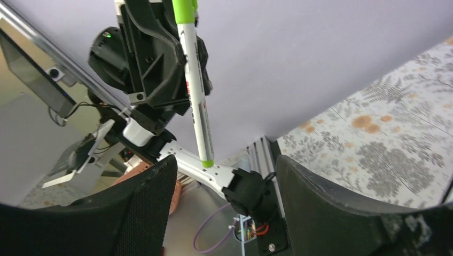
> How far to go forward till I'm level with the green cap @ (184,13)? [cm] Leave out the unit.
5.2
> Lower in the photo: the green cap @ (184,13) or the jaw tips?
the jaw tips
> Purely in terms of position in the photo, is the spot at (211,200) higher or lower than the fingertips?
lower
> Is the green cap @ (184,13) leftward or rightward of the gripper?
left
